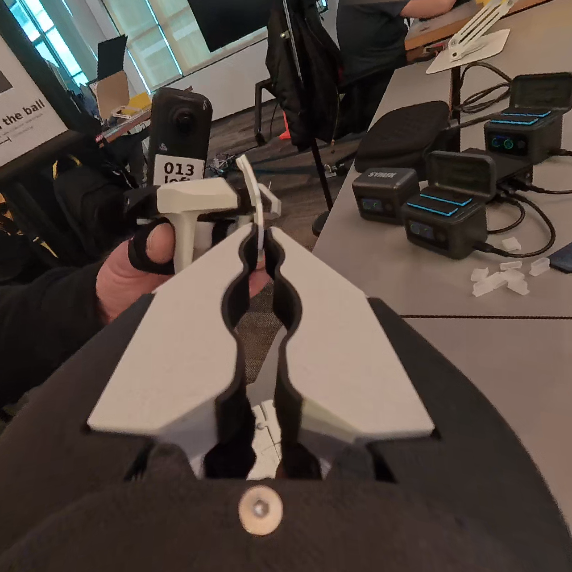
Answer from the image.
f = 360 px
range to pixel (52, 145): 438mm
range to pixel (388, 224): 483mm
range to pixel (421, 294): 369mm
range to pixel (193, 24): 4351mm
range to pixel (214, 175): 3295mm
